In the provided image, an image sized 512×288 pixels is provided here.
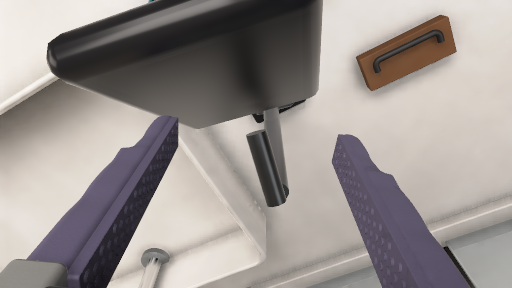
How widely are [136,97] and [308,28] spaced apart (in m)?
0.10

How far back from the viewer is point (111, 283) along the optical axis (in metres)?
0.81

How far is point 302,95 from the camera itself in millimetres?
257

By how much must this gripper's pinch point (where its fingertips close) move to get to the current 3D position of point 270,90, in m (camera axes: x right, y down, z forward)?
(0.009, -0.035, 0.053)

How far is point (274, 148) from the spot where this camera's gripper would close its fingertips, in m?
0.19

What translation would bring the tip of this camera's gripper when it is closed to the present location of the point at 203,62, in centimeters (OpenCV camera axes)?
(-2.5, -3.6, -1.8)

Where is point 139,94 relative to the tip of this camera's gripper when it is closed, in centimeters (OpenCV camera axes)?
(-6.2, -2.4, 0.2)

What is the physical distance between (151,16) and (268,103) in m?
0.14

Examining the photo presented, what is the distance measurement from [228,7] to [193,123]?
15.0 cm

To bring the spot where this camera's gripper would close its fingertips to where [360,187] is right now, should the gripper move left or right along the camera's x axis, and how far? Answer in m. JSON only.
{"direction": "right", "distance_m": 0.040}

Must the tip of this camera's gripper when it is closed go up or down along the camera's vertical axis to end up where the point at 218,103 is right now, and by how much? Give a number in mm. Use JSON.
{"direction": "up", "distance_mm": 26}

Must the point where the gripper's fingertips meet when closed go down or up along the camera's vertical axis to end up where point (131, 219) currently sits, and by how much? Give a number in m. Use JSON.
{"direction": "down", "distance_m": 0.026}

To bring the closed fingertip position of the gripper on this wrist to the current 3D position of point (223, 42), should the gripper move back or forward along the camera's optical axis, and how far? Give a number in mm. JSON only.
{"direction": "back", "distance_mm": 33}

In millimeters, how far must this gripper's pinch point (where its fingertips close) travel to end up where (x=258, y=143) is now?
92

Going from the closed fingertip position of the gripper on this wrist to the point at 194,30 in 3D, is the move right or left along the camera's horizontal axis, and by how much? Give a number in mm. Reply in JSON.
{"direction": "left", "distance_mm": 24}

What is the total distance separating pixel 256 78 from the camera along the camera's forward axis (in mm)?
190

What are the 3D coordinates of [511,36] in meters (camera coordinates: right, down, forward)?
(0.410, -0.173, 0.520)

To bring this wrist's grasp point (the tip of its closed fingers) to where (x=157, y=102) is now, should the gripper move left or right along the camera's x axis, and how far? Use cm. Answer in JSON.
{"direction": "left", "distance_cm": 5.8}

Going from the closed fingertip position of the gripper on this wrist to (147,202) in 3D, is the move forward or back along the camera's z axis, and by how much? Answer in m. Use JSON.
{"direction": "back", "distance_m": 0.046}

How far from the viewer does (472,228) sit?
684 millimetres
